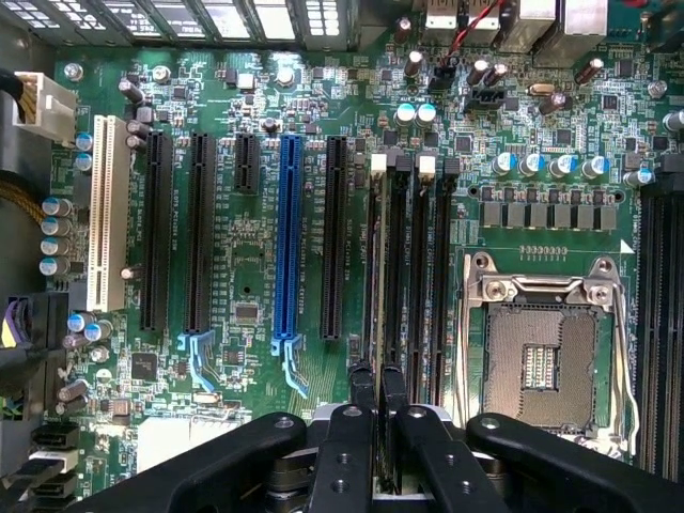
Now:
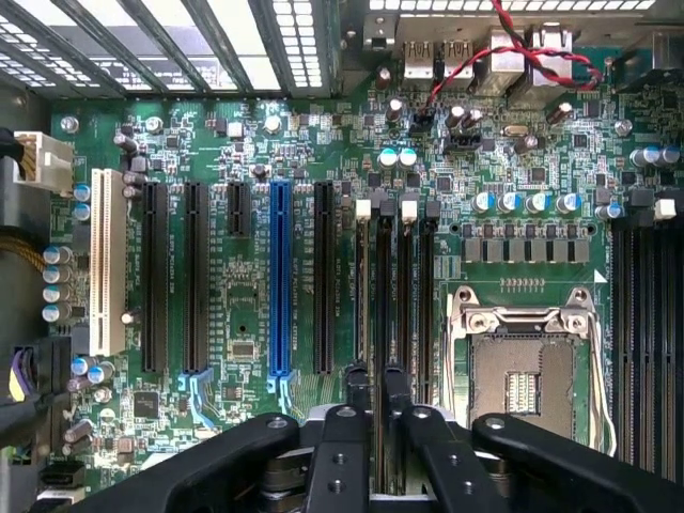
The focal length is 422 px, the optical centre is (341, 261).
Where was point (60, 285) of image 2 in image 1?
[59, 238]
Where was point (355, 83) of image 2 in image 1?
[373, 38]
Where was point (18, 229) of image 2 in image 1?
[17, 175]
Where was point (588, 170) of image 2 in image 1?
[617, 134]
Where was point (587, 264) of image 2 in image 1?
[613, 233]
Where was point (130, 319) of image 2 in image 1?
[130, 274]
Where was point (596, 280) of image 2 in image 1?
[623, 250]
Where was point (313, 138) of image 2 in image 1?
[327, 92]
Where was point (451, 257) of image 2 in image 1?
[469, 221]
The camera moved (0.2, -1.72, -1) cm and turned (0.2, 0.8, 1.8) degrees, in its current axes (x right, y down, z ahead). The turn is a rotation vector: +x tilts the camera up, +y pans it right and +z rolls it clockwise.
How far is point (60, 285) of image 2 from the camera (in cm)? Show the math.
Same point in image 1: (59, 238)
Lens distortion: small
Corrected for the turn = (59, 238) rotated by (-0.2, -0.8, -1.8) degrees = (50, 248)
Shift in y = 248 - 285 = -37 px
Pixels from centre = 248 - 261 = -13 px
Depth = (focal length * move down - pixels from centre * move ahead) / shift = (422 * (-1.72) - (-13) * (-1)) / (-37) = (-725.84 - 13) / (-37) = -738.84 / (-37) = 20.0 cm
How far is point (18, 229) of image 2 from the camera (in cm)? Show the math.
Same point in image 1: (17, 175)
Lens distortion: small
Corrected for the turn = (17, 175) rotated by (-0.2, -0.8, -1.8) degrees = (5, 186)
Shift in y = 186 - 229 = -43 px
Pixels from centre = 186 - 261 = -75 px
Depth = (focal length * move down - pixels from centre * move ahead) / shift = (422 * (-1.72) - (-75) * (-1)) / (-43) = (-725.84 - 75) / (-43) = -800.84 / (-43) = 18.6 cm
